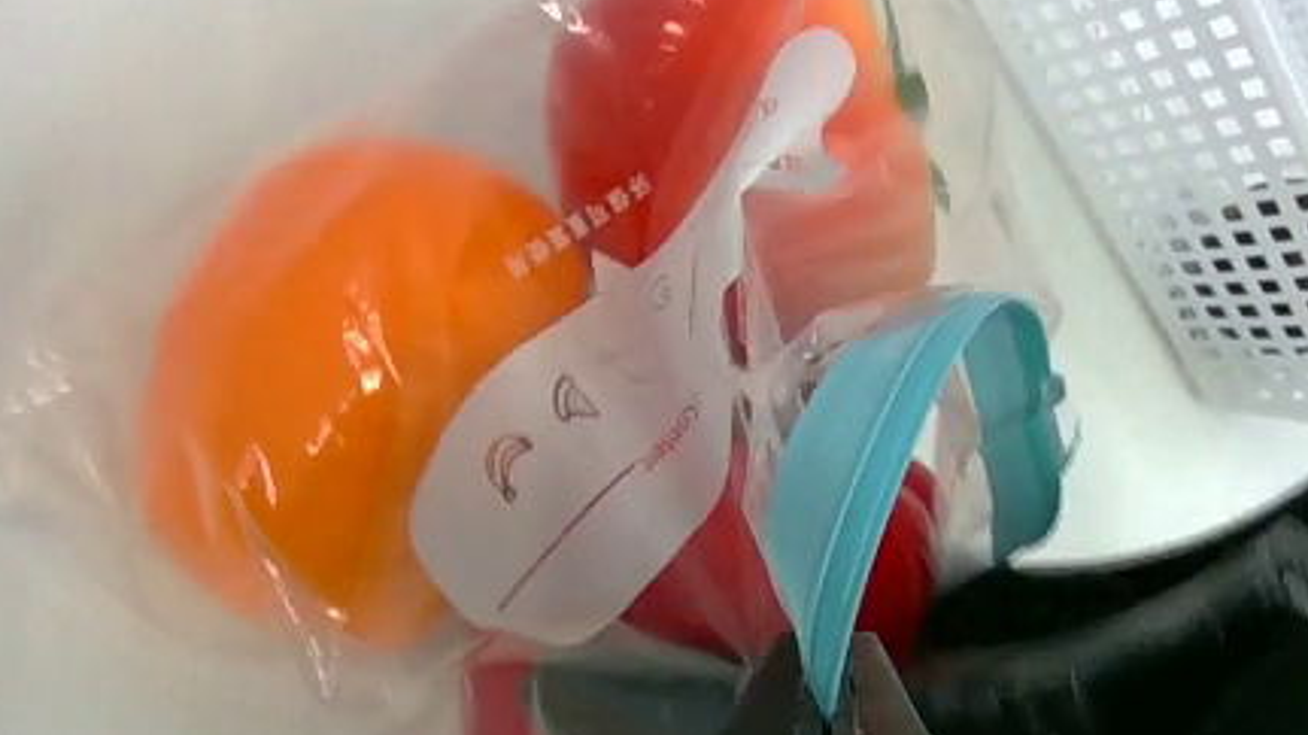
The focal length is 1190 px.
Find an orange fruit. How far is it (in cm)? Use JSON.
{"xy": [368, 280], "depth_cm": 18.4}
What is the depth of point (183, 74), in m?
0.222
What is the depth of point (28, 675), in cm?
19.6
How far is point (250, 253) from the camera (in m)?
0.187
